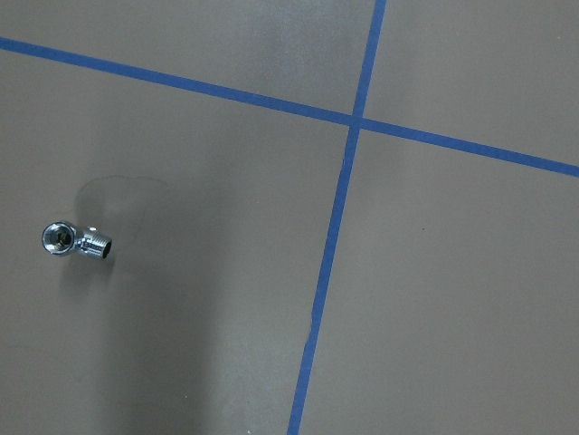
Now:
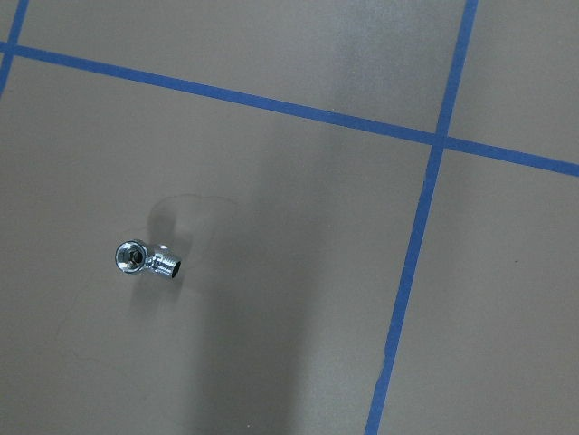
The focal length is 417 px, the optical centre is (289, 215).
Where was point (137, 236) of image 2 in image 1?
[64, 218]
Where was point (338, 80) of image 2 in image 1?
[262, 63]
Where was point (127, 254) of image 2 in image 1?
[54, 235]
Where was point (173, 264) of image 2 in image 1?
[103, 244]
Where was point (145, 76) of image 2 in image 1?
[65, 56]
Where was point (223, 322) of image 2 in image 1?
[156, 299]
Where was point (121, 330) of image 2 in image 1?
[51, 314]
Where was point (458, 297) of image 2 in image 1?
[375, 264]
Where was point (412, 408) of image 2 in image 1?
[337, 365]
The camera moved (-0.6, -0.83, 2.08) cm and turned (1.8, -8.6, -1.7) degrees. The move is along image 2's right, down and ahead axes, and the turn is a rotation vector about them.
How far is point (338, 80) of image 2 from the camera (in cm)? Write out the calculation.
Match in image 1: (262, 63)
Lens distortion: small
Corrected for the turn = (262, 63) rotated by (-1.8, 8.6, 1.7) degrees = (329, 78)
Shift in x = 329 − 338 = -9 px, too small to triangulate
Depth by eye ≈ 36.2 cm
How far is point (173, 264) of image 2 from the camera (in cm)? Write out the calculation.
Match in image 1: (103, 244)
Lens distortion: small
Corrected for the turn = (103, 244) rotated by (-1.8, 8.6, 1.7) degrees = (173, 251)
Shift in y = 251 − 264 = -13 px
Pixels from centre = 251 − 215 = 36 px
Depth = (focal length × move down − pixels from centre × move ahead) ÷ shift = (417 × (-0.83) − 36 × 2.08) ÷ (-13) = (-346.11 − 74.88) ÷ (-13) = -420.99 ÷ (-13) = 32.4 cm
